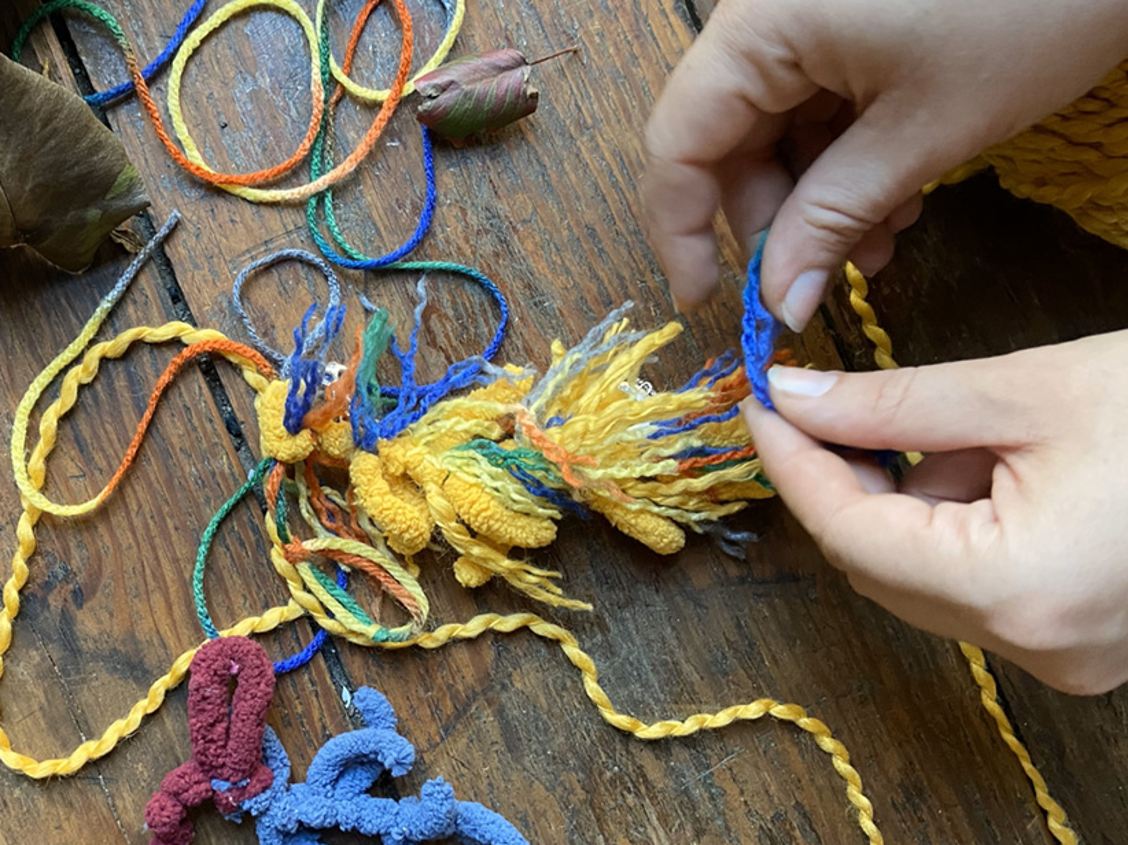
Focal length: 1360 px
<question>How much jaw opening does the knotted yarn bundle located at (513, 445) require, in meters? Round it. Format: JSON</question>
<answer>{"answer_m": 0.06}</answer>
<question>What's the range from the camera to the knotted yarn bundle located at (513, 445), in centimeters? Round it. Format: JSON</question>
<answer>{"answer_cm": 36}</answer>
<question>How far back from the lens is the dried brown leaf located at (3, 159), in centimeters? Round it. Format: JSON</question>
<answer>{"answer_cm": 35}</answer>
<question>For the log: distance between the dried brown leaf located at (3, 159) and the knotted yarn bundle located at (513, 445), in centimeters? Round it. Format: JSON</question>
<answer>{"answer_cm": 15}</answer>
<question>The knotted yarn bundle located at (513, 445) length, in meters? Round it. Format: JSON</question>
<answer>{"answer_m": 0.13}</answer>
